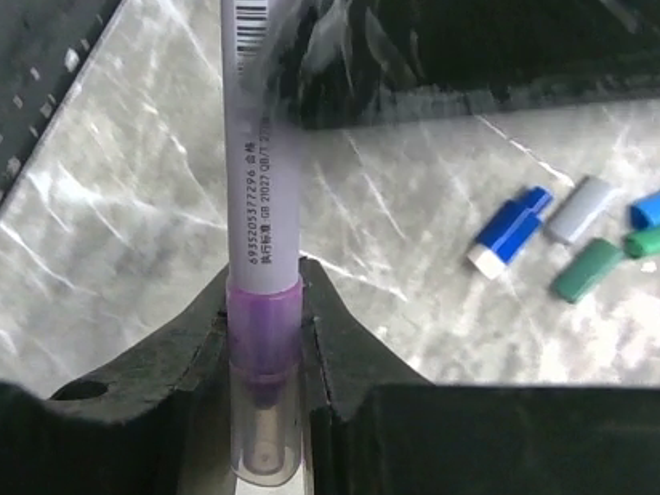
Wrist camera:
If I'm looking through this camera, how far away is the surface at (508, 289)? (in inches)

10.9 inches

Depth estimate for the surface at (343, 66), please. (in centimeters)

6.8 centimeters

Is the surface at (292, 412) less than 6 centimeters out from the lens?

no

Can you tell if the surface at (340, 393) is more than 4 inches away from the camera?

no

